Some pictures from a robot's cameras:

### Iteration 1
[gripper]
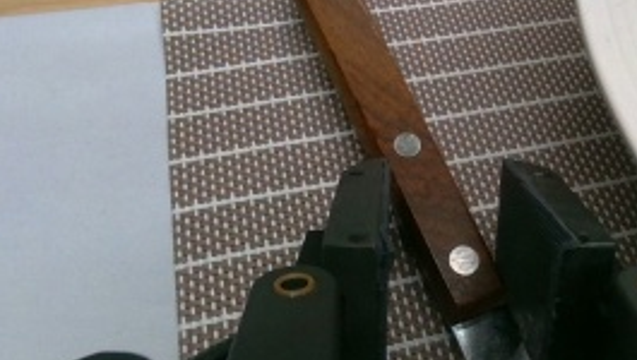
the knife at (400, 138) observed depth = 11 cm
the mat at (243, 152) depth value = 12 cm

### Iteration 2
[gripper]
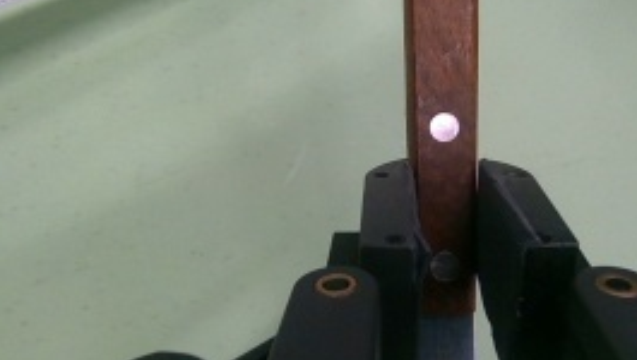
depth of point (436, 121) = 9 cm
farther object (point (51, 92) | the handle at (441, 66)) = Point (51, 92)
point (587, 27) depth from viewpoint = 22 cm
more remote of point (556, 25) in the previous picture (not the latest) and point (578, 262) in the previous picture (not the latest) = Point (556, 25) in the previous picture (not the latest)
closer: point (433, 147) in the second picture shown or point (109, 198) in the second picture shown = Point (433, 147) in the second picture shown

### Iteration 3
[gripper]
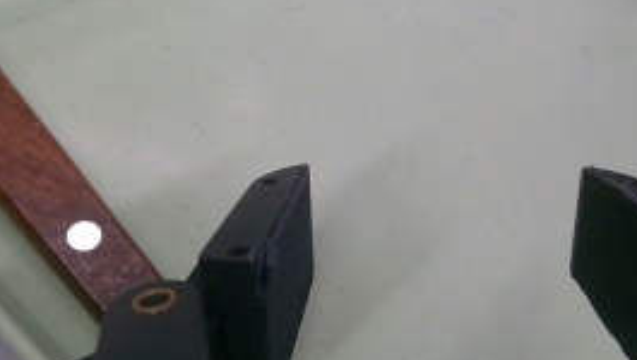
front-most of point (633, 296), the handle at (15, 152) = Point (633, 296)

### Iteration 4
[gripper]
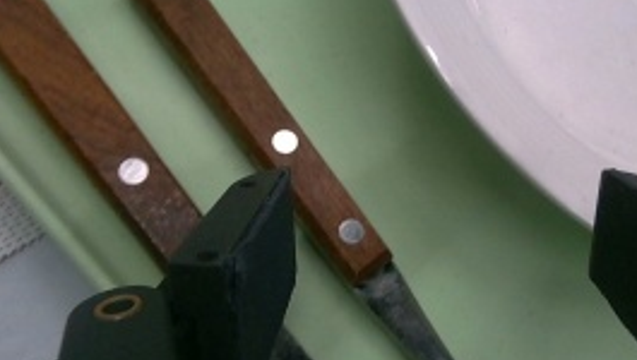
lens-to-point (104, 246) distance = 12 cm
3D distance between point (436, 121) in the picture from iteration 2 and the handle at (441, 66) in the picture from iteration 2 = 1 cm
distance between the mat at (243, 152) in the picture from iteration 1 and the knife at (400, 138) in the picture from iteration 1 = 4 cm
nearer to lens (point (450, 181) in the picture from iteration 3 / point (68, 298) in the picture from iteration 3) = Point (68, 298) in the picture from iteration 3
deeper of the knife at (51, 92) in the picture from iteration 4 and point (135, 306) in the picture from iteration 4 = The knife at (51, 92) in the picture from iteration 4
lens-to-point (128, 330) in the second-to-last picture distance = 6 cm
